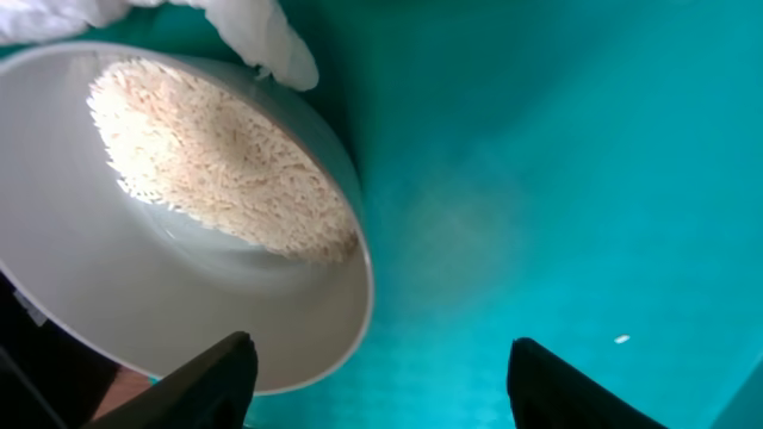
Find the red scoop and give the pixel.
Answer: I can't spot any red scoop.
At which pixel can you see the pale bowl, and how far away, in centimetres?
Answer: (144, 274), 15.0 centimeters
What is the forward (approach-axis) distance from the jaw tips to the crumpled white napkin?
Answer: 3.1 centimeters
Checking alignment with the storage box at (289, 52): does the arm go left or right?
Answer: I don't see any storage box in this image.
